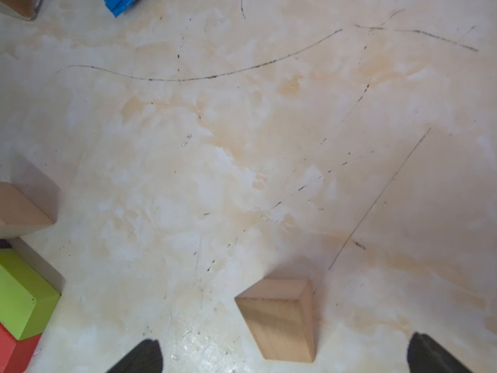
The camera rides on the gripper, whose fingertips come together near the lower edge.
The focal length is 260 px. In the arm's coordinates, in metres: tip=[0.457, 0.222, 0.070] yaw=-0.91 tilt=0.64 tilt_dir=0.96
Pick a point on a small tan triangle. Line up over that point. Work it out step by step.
Small tan triangle: pixel (278, 322)
Going straight down, the gripper lands at: (298, 325)
Gap right in the picture ≈ -0.009 m
Gap up in the picture ≈ 0.001 m
Picture right, in the arm's axes = (cos(yaw), sin(yaw)) = (cos(-0.91), sin(-0.91)) = (0.614, -0.790)
Picture up, in the arm's axes = (-sin(yaw), cos(yaw)) = (0.790, 0.614)
Move = gap right × picture right + gap up × picture up = -0.009 × (0.614, -0.790) + 0.001 × (0.790, 0.614) = (-0.005, 0.008) m
Target = tip + move = (0.457, 0.222) + (-0.005, 0.008) = (0.452, 0.230) m
Length of the move = √((-0.005)² + 0.008²) = 0.009 m
Lined up already (within 0.02 m)? 0.009 < 0.02, so yes
